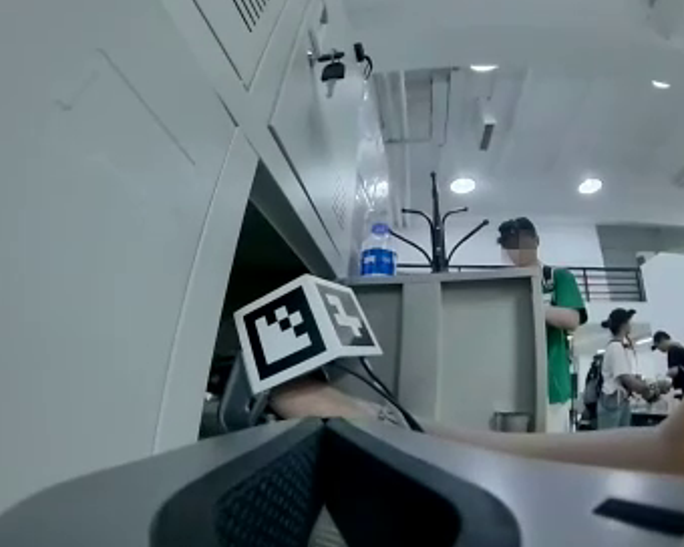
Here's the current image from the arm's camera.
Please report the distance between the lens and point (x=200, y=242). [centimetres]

The camera is 13.3 centimetres from point (x=200, y=242).

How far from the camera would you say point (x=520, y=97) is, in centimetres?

That's 385.5 centimetres.

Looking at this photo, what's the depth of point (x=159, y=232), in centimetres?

The depth is 10.7 centimetres.

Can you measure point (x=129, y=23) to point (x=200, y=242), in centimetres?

approx 9.8 centimetres

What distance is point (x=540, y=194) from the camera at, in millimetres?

It's roughly 5369 millimetres from the lens.

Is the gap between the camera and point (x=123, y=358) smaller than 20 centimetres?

yes

